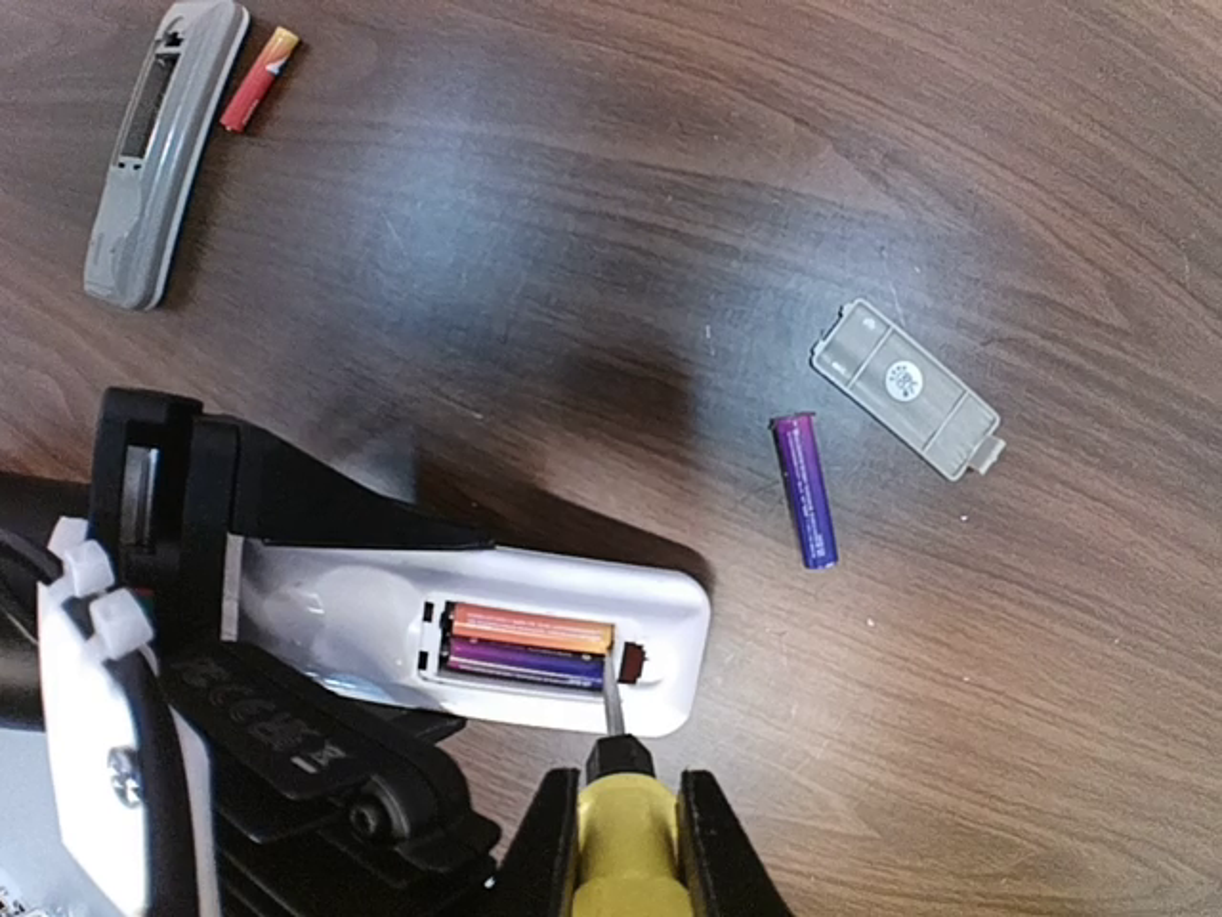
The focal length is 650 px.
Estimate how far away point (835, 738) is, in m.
0.187
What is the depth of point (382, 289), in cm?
19.6
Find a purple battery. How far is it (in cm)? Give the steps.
Pixel: (795, 430)
Opposite edges: (791, 417), (820, 567)
Apparent size = sqrt((820 - 791)^2 + (567 - 417)^2) = 153 px
Physical size: about 4.2 cm
Depth = focal length * physical size / apparent size = 650 * 4.2 / 153 = 17.8 cm
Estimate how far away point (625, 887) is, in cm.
6.1
